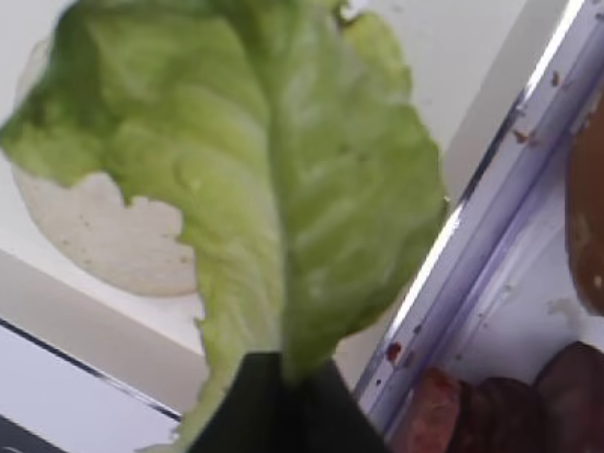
### How much distance separates the camera from the spot at pixel 354,258?
11.2cm

### How much distance separates the camera from the spot at pixel 526,270?
23.1cm

### How much distance separates the camera from the spot at pixel 564,271?
22.9cm

### How much distance separates the camera from the spot at pixel 597,221?
15.9cm

